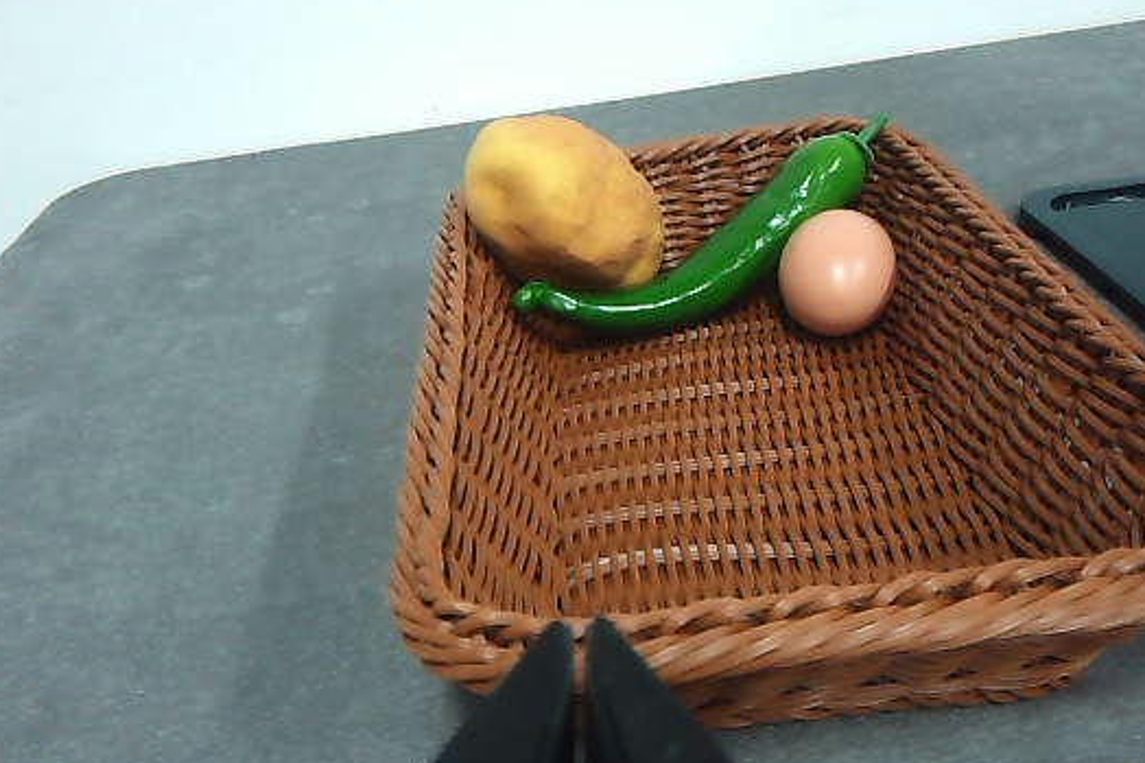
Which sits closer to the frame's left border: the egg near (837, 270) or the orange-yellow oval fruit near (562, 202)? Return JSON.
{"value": "the orange-yellow oval fruit"}
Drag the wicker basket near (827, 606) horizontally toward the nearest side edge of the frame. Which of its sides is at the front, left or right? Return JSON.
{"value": "right"}
